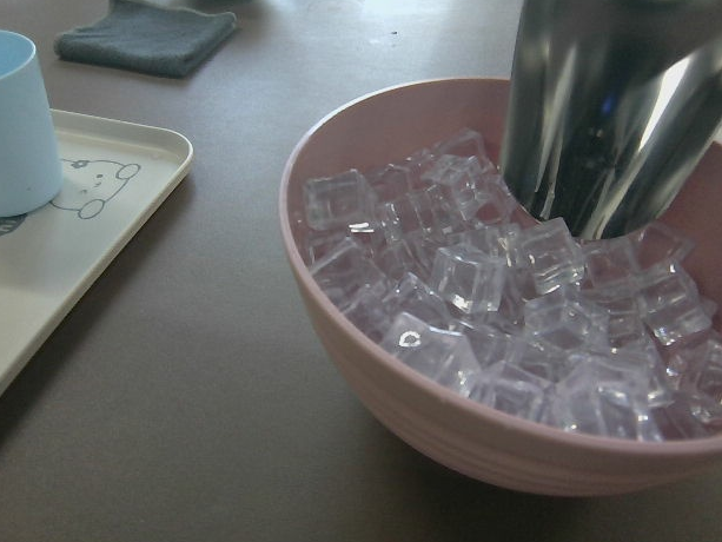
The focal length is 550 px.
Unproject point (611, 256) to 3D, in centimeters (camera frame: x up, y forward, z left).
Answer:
(0.6, 23.3, -10.7)

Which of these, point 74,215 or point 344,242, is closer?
point 344,242

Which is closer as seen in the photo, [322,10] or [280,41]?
[280,41]

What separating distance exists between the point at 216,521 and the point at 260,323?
0.098m

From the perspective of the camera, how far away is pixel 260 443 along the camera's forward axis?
231 mm

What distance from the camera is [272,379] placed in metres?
0.254

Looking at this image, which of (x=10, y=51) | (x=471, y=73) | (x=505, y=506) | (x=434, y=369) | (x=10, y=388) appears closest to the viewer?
(x=434, y=369)

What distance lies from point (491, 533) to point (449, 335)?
8.2 cm

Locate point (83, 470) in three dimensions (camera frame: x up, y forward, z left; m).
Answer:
(-0.079, 0.218, 0.110)

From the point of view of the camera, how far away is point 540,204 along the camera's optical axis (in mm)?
237

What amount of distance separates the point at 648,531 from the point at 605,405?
0.257ft

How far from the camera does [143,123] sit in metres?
0.409

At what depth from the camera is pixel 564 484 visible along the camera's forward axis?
5.80 inches

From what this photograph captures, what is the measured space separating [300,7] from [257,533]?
55.0cm

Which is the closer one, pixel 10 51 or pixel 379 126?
pixel 379 126

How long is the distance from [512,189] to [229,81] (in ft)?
1.009

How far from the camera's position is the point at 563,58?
0.650ft

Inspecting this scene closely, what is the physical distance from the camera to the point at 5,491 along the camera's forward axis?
210 millimetres

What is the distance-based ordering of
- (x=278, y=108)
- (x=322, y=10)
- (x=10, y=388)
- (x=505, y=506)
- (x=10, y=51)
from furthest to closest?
(x=322, y=10) → (x=278, y=108) → (x=10, y=51) → (x=10, y=388) → (x=505, y=506)

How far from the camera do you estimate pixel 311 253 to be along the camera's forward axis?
0.211 meters

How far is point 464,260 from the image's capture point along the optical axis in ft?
0.734

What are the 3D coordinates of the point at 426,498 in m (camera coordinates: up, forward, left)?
(-0.090, 0.217, -0.026)

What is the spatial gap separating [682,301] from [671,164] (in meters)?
0.054
